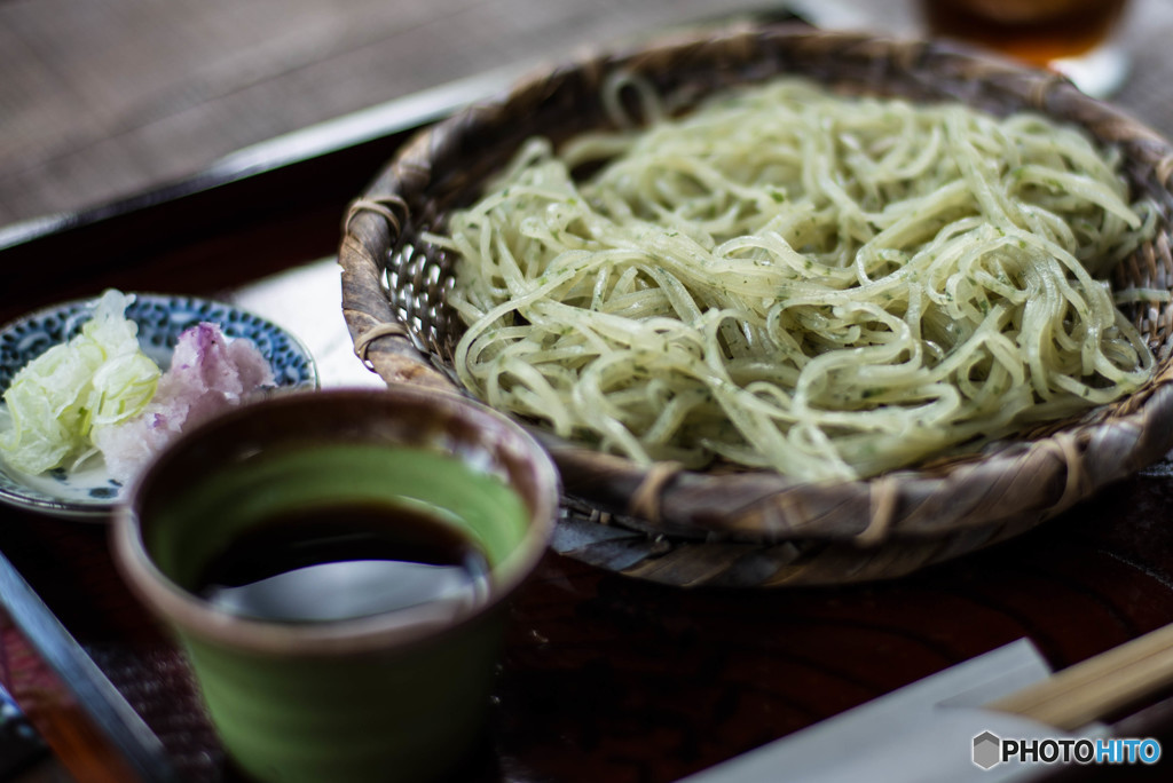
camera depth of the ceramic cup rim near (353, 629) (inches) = 12
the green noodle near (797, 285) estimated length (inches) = 7
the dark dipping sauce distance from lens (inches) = 14
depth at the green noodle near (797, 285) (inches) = 17
